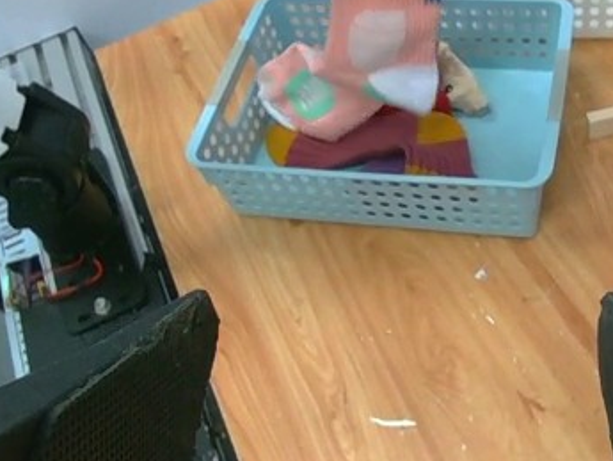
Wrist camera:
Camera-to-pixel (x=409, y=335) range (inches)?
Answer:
23.0
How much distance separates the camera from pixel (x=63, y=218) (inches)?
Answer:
25.7
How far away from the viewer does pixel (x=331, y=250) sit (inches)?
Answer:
25.6
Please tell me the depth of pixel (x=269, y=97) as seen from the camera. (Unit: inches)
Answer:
27.7
